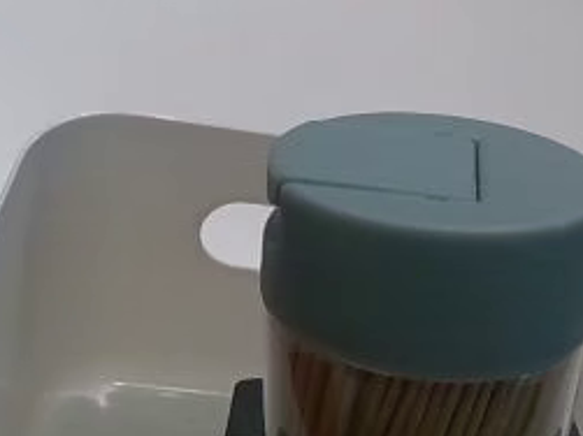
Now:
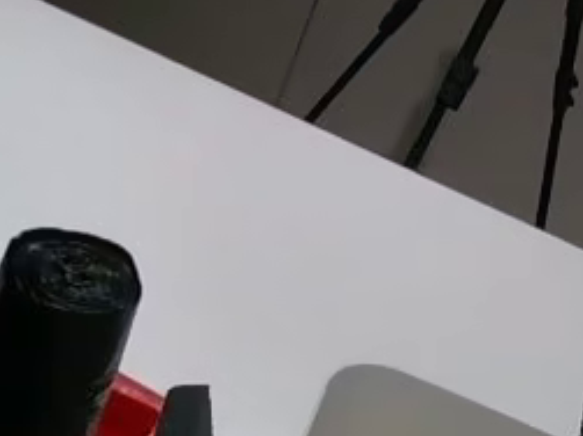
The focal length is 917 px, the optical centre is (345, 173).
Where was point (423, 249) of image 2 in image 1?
out of view
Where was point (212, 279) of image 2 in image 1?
out of view
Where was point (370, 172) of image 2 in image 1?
out of view
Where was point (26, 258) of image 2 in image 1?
out of view
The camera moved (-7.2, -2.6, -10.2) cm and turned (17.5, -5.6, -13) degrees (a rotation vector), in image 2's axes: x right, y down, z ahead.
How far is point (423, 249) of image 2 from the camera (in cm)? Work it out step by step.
In image 1: out of view, so can't triangulate
Estimated depth ~ 84.6 cm
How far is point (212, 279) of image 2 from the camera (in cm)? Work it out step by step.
In image 1: out of view, so can't triangulate
Estimated depth ~ 67.0 cm
